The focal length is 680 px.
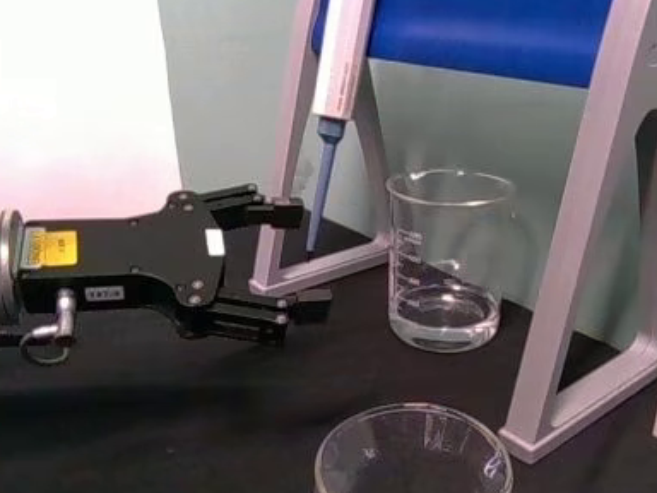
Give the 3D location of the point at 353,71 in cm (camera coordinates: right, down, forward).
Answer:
(1.8, -12.2, 47.7)

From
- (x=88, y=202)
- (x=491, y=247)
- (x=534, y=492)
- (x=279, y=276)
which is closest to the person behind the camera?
(x=534, y=492)

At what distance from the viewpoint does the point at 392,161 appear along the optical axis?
663 mm

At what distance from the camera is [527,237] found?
544 mm

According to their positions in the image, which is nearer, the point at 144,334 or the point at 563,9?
the point at 563,9

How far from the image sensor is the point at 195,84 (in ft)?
3.242

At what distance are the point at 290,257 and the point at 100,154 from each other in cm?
50.5

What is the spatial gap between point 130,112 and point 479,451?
3.224 ft

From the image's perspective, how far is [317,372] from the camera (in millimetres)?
469

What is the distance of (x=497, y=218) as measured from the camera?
1.504ft

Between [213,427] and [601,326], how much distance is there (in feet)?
0.974

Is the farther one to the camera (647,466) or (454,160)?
(454,160)

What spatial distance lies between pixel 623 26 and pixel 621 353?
0.260m

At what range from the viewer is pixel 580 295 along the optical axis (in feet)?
1.164

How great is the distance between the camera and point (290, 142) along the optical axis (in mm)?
549

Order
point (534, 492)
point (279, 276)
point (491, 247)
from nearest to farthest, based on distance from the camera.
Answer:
point (534, 492)
point (491, 247)
point (279, 276)

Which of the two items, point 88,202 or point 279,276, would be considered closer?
point 279,276

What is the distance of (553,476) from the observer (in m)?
0.358

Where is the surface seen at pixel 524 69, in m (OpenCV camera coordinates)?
(0.111, -0.100, 0.379)

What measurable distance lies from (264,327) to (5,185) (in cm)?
79.6

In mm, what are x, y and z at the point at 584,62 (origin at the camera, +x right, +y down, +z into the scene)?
(134, -97, 350)

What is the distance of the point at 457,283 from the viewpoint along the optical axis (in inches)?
18.74

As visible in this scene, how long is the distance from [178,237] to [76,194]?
75.7 cm
